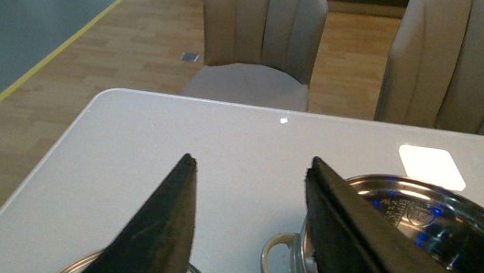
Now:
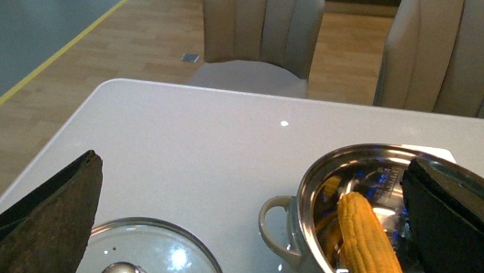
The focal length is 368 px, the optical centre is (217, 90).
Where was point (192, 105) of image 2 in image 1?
[192, 118]
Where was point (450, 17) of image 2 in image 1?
[456, 26]
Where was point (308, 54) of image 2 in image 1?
[310, 59]
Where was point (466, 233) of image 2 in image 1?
on the gripper
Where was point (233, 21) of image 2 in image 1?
[234, 24]
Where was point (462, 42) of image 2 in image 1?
[467, 51]
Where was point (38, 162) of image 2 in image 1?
[33, 180]
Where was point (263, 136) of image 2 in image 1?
[264, 153]
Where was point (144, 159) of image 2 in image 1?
[142, 178]
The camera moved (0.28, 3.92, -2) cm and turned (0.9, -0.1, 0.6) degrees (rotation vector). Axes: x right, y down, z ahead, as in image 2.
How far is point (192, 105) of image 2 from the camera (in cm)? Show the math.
Same point in image 1: (192, 118)
Lens distortion: small
Corrected for the turn = (192, 118) rotated by (-0.9, 0.1, -0.6) degrees = (193, 124)
Parallax in y = 124 - 105 = 19 px
Pixels from centre = 124 - 90 = 34 px
Depth = (focal length * move down - pixels from centre * move ahead) / parallax = (368 * 3.92 - 34 * (-2)) / 19 = (1442.56 - (-68)) / 19 = 1510.56 / 19 = 79.5 cm
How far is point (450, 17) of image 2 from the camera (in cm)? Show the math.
Same point in image 1: (456, 26)
Lens distortion: small
Corrected for the turn = (456, 26) rotated by (-0.9, 0.1, -0.6) degrees = (456, 29)
Parallax in y = 29 - 17 = 12 px
Pixels from centre = 29 - 90 = -61 px
Depth = (focal length * move down - pixels from centre * move ahead) / parallax = (368 * 3.92 - (-61) * (-2)) / 12 = (1442.56 - 122) / 12 = 1320.56 / 12 = 110.0 cm
